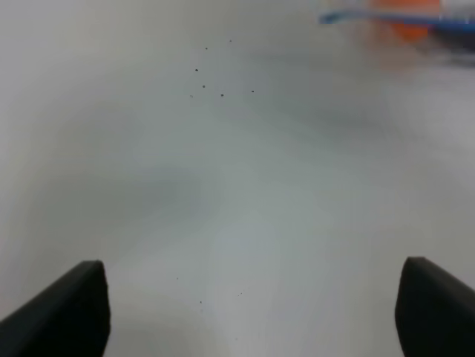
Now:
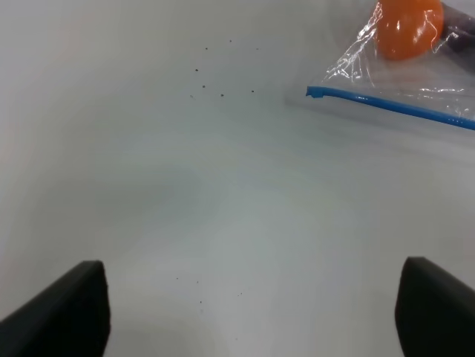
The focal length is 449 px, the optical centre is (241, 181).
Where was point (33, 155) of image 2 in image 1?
[33, 155]
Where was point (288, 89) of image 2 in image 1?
[289, 89]
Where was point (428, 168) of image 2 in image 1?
[429, 169]
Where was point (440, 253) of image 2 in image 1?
[441, 254]
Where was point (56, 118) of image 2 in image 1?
[57, 118]
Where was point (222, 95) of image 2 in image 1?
[223, 95]
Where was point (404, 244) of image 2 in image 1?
[405, 245]
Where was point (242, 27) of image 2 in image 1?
[243, 27]
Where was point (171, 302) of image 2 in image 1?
[170, 302]
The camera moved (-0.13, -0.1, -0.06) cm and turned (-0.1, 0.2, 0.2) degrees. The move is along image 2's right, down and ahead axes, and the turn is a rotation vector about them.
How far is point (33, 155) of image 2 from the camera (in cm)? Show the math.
In image 1: (33, 155)
Lens distortion: small
Without the rotation = (33, 155) rotated by (0.1, -0.2, -0.2) degrees = (31, 155)
Disparity in x = 31 - 33 = -2 px, too small to triangulate
Depth ≈ 45.4 cm
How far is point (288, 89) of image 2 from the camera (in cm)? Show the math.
In image 1: (289, 89)
Lens distortion: small
Without the rotation = (289, 89) rotated by (0.1, -0.2, -0.2) degrees = (287, 88)
Disparity in x = 287 - 288 = -1 px, too small to triangulate
Depth ≈ 51.6 cm
